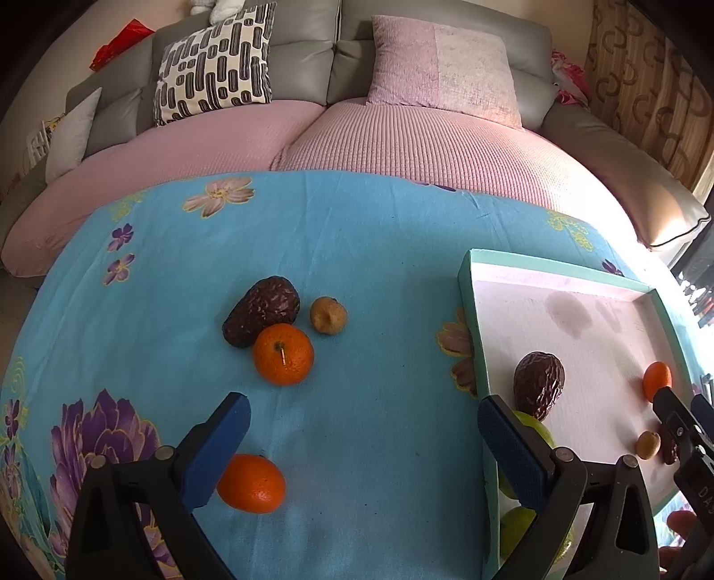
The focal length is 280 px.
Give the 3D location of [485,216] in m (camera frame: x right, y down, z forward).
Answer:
(0.133, -0.106, 0.261)

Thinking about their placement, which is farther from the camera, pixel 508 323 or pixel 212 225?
pixel 212 225

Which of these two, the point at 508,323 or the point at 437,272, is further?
the point at 437,272

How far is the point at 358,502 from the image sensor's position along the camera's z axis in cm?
12.0

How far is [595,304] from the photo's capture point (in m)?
0.204

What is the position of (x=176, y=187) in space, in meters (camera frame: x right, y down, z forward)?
(-0.246, -0.169, 0.273)

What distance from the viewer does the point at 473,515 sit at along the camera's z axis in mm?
114

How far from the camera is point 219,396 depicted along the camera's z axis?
0.149 metres

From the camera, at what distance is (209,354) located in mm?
164

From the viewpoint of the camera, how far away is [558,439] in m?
0.135

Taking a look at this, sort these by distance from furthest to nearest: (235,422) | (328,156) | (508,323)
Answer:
(328,156) > (508,323) > (235,422)

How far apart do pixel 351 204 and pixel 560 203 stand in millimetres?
350

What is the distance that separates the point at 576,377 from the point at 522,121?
871 millimetres

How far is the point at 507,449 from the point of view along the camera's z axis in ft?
0.265

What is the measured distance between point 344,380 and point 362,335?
3.3cm

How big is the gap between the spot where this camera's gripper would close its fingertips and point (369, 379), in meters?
0.033

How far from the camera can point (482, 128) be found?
431 mm

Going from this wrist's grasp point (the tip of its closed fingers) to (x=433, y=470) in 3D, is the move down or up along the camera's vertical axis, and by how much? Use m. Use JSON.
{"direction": "down", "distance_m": 0.052}

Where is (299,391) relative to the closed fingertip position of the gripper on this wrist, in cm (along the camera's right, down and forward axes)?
(-3.7, 1.1, 2.5)

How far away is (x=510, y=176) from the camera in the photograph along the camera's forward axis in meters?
0.339

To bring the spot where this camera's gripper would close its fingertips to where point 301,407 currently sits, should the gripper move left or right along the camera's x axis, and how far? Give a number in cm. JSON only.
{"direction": "left", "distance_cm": 3.4}

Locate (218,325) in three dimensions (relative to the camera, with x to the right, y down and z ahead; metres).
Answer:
(-0.102, 0.008, 0.176)

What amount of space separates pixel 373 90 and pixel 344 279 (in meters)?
0.588

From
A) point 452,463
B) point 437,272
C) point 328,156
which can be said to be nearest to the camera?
point 452,463

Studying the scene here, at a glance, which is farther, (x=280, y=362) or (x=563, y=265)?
(x=563, y=265)

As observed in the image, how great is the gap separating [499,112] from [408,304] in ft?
2.121

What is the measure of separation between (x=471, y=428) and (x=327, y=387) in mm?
91
